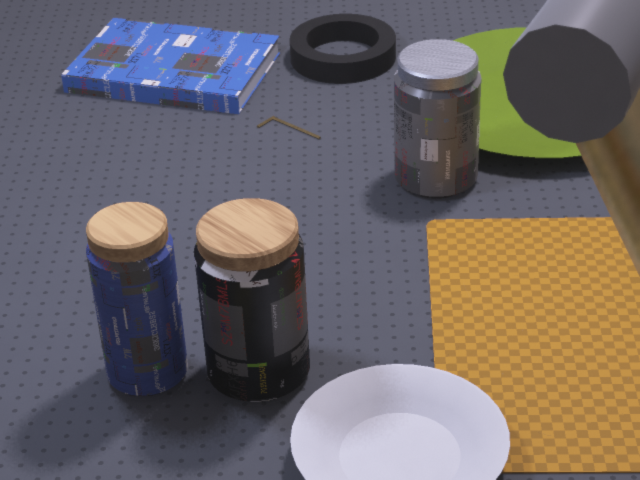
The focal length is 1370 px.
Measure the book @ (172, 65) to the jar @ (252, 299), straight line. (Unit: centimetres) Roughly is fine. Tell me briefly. That's roughly 51 cm.
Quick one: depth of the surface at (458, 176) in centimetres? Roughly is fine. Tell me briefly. Somewhere near 120 cm.
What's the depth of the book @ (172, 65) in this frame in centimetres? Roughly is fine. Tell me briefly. Looks like 139 cm.
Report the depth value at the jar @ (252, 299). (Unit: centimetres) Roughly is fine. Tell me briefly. The camera is 94 cm from the jar @ (252, 299).
